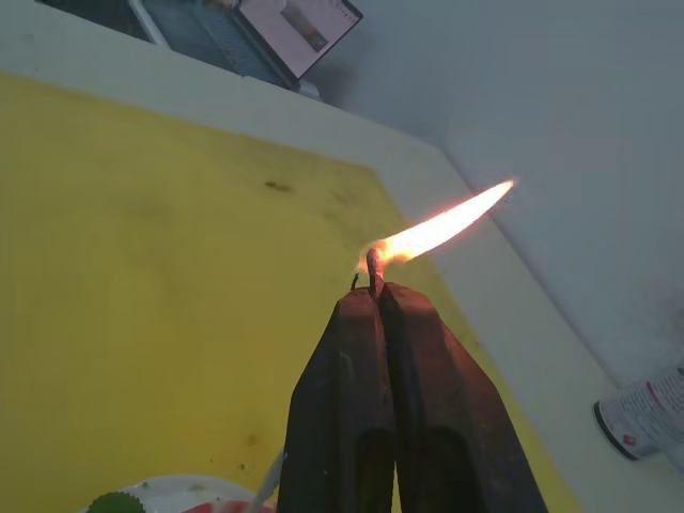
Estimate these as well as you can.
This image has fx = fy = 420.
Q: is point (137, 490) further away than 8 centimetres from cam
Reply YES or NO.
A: YES
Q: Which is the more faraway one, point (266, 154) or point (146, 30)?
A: Point (146, 30)
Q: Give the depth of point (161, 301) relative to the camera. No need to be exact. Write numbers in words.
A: Twenty-four centimetres
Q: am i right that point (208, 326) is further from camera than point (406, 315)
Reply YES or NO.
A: YES
